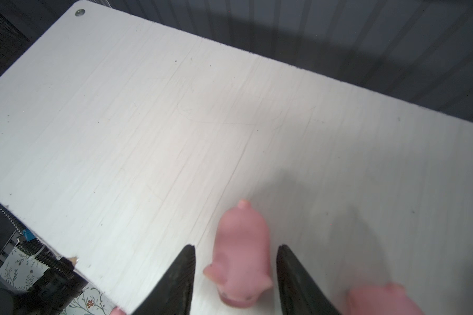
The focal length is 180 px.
the top board at (184, 109) left-right relation to gripper:
left
wrist-cam fingertip alignment to the pigs at (243, 253):
4 mm right / 7 mm up
the top board at (184, 109) distance along gripper axis:
85 mm
the top board at (184, 109) vertical misalignment, end effector frame:
52 mm up
